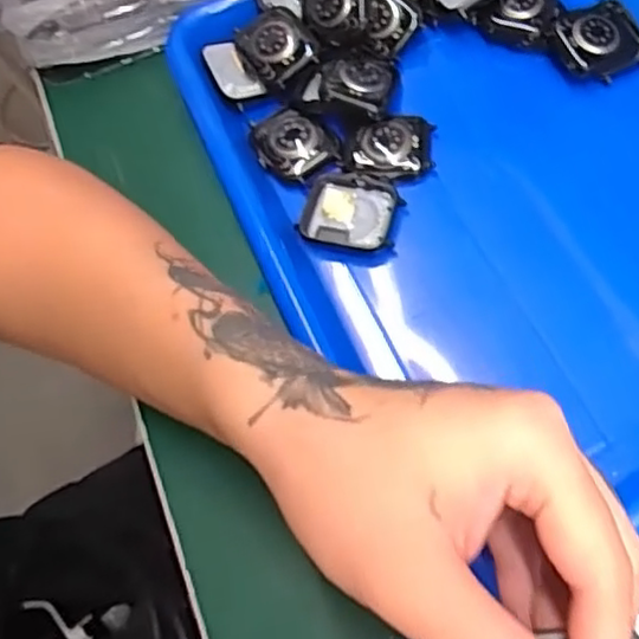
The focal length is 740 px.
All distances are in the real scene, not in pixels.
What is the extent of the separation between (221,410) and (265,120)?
0.19 metres

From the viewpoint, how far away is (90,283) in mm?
294

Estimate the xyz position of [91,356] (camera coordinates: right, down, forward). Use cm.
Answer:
(-8.4, 1.1, 31.5)

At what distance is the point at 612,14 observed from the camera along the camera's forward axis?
1.173 feet

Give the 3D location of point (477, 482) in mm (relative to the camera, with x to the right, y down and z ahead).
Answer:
(44, 43, 208)

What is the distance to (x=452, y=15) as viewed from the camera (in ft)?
1.24

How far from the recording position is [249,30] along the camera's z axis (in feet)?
1.27

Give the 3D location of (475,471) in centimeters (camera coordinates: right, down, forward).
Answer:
(4.4, 4.0, 20.8)

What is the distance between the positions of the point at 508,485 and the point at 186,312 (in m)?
0.13

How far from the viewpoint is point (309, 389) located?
0.24 metres

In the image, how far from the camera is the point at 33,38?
405 millimetres

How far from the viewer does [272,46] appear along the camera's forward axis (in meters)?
0.38

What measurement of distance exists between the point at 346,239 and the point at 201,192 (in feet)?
0.45

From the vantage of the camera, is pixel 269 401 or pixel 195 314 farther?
pixel 195 314

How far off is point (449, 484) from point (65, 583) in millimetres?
330

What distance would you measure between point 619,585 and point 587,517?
1.8cm

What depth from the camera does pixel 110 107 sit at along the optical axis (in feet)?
1.45

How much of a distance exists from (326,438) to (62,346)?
14.7 centimetres

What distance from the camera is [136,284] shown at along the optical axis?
11.20 inches
